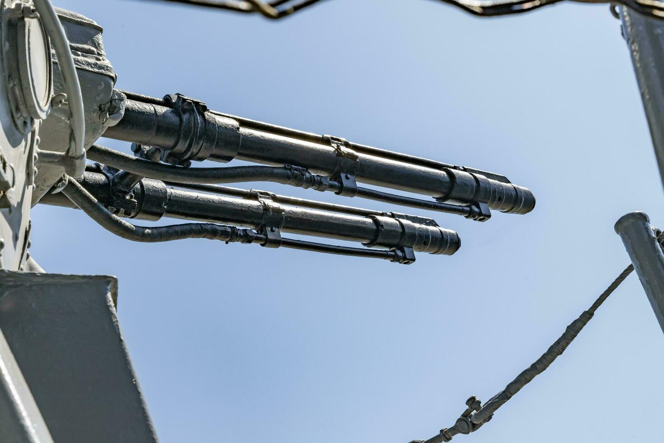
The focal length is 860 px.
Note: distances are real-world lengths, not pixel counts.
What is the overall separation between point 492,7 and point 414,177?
5.21 m

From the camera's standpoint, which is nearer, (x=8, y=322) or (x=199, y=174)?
(x=8, y=322)

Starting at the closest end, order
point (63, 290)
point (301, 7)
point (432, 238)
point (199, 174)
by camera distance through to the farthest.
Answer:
point (301, 7) < point (63, 290) < point (199, 174) < point (432, 238)

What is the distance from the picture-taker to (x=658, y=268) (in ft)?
16.9

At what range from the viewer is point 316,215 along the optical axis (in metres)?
7.63

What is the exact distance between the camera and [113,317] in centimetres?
277

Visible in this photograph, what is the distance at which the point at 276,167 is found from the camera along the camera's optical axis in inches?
257

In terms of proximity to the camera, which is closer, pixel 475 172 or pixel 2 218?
pixel 2 218

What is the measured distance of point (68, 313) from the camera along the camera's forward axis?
8.82 feet

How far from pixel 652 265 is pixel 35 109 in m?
3.67

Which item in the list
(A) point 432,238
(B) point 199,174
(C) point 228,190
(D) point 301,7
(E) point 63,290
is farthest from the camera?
(A) point 432,238

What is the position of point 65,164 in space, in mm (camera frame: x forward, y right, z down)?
(3523, -1096, -235)

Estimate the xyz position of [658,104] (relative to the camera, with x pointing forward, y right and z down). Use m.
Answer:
(2.76, 1.05, -0.38)

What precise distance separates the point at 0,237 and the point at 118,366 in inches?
27.5

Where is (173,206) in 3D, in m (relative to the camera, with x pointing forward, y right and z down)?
(6.61, -1.22, -0.12)

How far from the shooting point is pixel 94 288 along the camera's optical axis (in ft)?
9.14

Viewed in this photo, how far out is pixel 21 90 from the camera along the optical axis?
3227mm

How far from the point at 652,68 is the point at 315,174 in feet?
14.0

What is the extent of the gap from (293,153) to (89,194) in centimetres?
187

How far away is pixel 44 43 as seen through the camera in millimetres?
3639

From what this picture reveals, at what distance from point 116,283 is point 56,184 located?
7.00 feet

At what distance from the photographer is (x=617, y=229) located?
17.9ft
